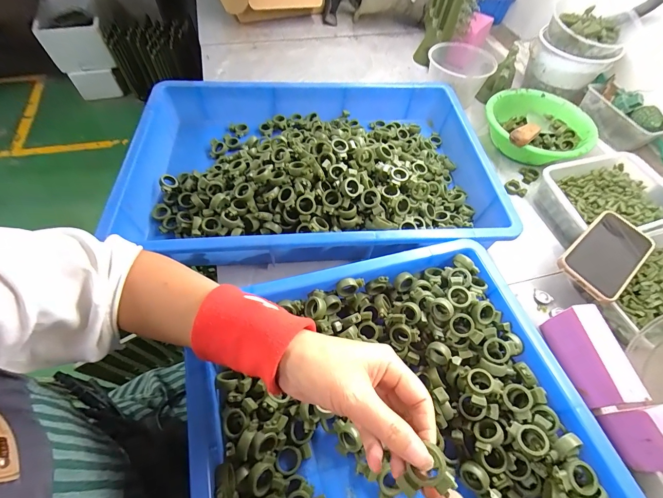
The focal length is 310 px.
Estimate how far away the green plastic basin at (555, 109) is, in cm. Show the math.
Edge pixels: (489, 128), (597, 128)
True size ≈ 21.7 cm
Size in pixels = 597 − 489 = 108 px
Distance from the camera = focal length × true size / size in pixels = 310 × 21.7 / 108 = 62.3 cm
